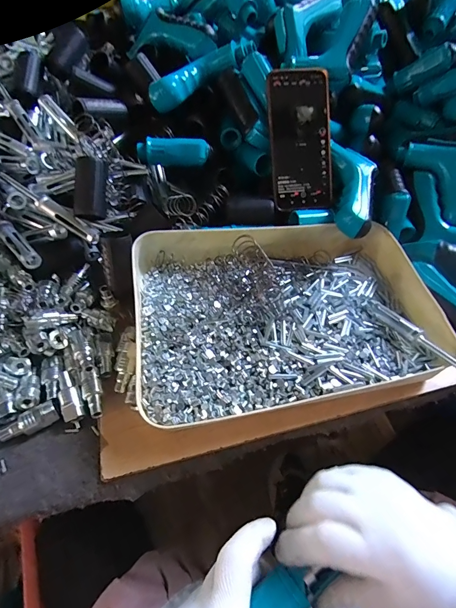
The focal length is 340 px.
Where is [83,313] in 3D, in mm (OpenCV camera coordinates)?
(-166, 11, 394)

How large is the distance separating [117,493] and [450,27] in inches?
29.65

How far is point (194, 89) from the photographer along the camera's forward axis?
1.484 ft

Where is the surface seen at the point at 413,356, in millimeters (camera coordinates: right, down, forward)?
(204, 57, 374)

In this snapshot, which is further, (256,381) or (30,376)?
(30,376)

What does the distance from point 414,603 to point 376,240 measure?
14.70 inches

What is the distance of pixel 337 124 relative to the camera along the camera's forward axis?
0.490 metres

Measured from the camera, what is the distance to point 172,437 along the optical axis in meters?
0.329

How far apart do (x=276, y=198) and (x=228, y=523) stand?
0.701m

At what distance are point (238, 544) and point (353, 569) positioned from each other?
7.3 cm

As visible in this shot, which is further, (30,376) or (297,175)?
(297,175)

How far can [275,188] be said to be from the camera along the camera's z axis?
1.419 ft

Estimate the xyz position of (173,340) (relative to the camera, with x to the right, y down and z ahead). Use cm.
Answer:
(-5.5, 3.7, 34.6)

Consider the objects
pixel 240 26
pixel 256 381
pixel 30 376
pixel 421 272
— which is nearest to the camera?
pixel 256 381

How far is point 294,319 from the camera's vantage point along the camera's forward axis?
35.6 cm

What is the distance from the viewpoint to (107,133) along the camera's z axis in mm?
432

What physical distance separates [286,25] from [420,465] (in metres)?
0.891

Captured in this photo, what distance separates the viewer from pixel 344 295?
418 millimetres

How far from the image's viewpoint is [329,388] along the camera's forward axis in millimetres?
322

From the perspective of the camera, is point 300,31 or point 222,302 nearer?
point 222,302

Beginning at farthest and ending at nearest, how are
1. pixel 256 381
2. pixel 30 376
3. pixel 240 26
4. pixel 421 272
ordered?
1. pixel 240 26
2. pixel 421 272
3. pixel 30 376
4. pixel 256 381

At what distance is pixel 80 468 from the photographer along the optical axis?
31.3cm

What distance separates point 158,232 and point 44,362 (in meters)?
0.192
